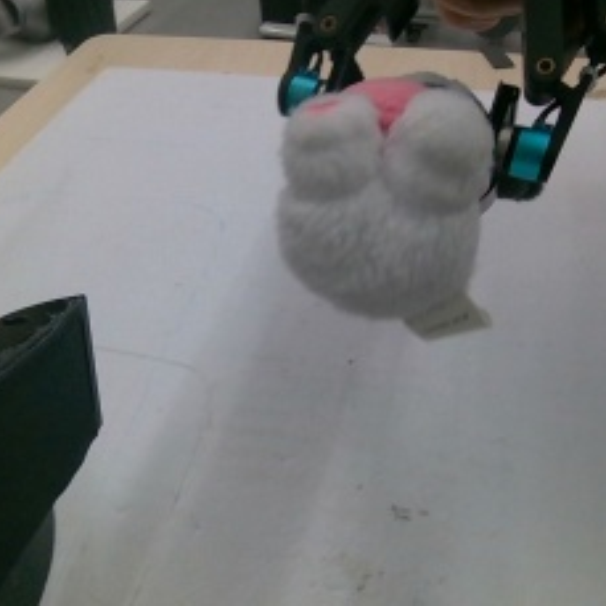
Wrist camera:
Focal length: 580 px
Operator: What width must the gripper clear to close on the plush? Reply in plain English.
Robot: 4.3 cm or so.
